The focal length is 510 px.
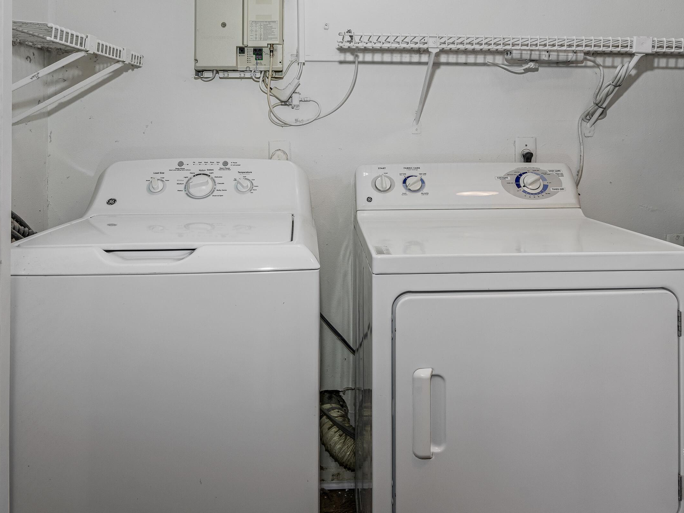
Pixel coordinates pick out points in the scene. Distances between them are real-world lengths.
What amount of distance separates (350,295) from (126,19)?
1231mm

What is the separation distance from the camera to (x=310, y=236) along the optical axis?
1263 millimetres

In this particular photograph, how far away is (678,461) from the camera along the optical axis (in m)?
1.12

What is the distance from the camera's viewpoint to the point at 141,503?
1.07 meters

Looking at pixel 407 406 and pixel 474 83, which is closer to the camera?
pixel 407 406

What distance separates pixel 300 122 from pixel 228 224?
62 cm

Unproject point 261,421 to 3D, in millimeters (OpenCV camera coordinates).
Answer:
(-167, 343, 1067)

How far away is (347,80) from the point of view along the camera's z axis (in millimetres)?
1781

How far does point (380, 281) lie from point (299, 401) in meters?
0.30

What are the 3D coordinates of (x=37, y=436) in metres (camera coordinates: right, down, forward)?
(-0.63, 0.37, 1.05)

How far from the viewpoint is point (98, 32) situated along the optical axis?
1743 mm

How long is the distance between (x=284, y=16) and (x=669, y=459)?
1.67 metres

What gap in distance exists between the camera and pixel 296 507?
109cm

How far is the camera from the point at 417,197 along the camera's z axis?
5.38 feet

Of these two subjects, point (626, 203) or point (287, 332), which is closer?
point (287, 332)

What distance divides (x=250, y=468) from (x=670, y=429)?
898 mm

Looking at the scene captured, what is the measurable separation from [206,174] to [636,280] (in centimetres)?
118

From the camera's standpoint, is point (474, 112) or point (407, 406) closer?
point (407, 406)

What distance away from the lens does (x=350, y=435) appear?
1.74m

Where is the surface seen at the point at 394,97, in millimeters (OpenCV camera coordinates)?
(182, -555, 1799)

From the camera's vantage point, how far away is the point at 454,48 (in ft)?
5.37
